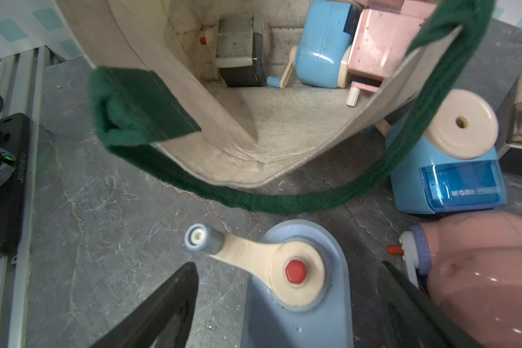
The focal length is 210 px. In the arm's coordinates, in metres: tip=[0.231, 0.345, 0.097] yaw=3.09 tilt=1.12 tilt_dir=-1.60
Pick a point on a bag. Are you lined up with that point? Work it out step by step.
Bag: at (211, 137)
Going straight down, the gripper lands at: (290, 280)
Gap right in the image ≈ -0.049 m
Gap up in the image ≈ 0.071 m
Image right, in the arm's axes = (cos(yaw), sin(yaw)) = (cos(3.09), sin(3.09)) = (-0.999, 0.052)
Image up, in the arm's axes = (-sin(yaw), cos(yaw)) = (-0.052, -0.999)
Move = gap right · image right + gap up · image up = -0.049 · (-0.999, 0.052) + 0.071 · (-0.052, -0.999) = (0.045, -0.073) m
Goal = tip + move = (0.231, 0.345) + (0.045, -0.073) = (0.276, 0.272) m
Length of the move = √(0.045² + (-0.073)²) = 0.086 m
Lined up (within 0.02 m)? 0.086 ≥ 0.02, so no
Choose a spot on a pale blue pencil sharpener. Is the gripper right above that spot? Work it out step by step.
Pale blue pencil sharpener: at (447, 178)
Going straight down, the gripper lands at: (290, 280)
Gap right in the image ≈ 0.110 m
Gap up in the image ≈ 0.065 m
Image right, in the arm's axes = (cos(yaw), sin(yaw)) = (cos(3.09), sin(3.09)) = (-0.999, 0.052)
Image up, in the arm's axes = (-sin(yaw), cos(yaw)) = (-0.052, -0.999)
Move = gap right · image right + gap up · image up = 0.110 · (-0.999, 0.052) + 0.065 · (-0.052, -0.999) = (-0.113, -0.059) m
Goal = tip + move = (0.231, 0.345) + (-0.113, -0.059) = (0.118, 0.286) m
Length of the move = √((-0.113)² + (-0.059)²) = 0.127 m
Lined up (within 0.02 m)? 0.127 ≥ 0.02, so no
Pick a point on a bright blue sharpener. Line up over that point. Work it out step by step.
Bright blue sharpener: at (331, 18)
Going straight down, the gripper lands at: (290, 280)
Gap right in the image ≈ 0.045 m
Gap up in the image ≈ 0.253 m
Image right, in the arm's axes = (cos(yaw), sin(yaw)) = (cos(3.09), sin(3.09)) = (-0.999, 0.052)
Image up, in the arm's axes = (-sin(yaw), cos(yaw)) = (-0.052, -0.999)
Move = gap right · image right + gap up · image up = 0.045 · (-0.999, 0.052) + 0.253 · (-0.052, -0.999) = (-0.058, -0.250) m
Goal = tip + move = (0.231, 0.345) + (-0.058, -0.250) = (0.173, 0.095) m
Length of the move = √((-0.058)² + (-0.250)²) = 0.257 m
Lined up to begin with (within 0.02 m)? 0.257 ≥ 0.02, so no
